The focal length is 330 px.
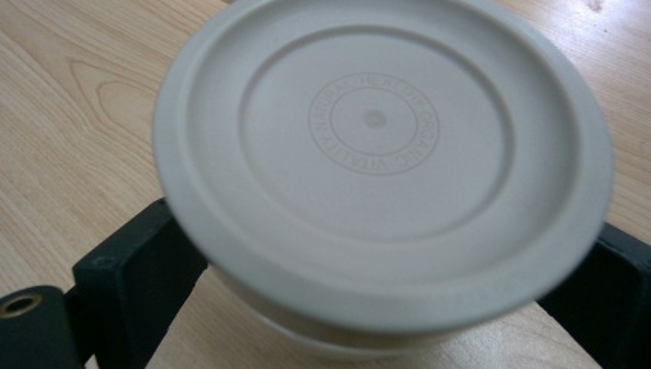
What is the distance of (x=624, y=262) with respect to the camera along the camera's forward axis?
0.06m

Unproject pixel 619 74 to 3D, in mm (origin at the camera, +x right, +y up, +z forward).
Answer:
(168, 63, 188)

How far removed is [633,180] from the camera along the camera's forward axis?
0.510ft

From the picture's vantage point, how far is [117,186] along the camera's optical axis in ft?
0.49

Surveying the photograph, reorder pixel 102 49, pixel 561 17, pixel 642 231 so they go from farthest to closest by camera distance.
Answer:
pixel 561 17 → pixel 102 49 → pixel 642 231

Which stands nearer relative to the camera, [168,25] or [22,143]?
[22,143]

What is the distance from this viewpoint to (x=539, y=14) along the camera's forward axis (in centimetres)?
21.3

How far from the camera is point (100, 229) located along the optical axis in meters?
0.14

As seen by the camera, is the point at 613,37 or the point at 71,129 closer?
the point at 71,129

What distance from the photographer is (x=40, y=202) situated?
0.14 meters

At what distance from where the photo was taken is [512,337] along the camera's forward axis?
0.403 feet

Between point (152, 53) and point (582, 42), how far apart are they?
256 millimetres

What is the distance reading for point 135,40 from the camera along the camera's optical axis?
19.5 centimetres

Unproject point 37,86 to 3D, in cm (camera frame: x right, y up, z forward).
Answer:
(-15.3, 5.2, 17.6)

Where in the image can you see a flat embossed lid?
(375,139)

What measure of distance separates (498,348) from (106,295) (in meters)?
0.13

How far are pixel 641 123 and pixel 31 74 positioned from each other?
325mm
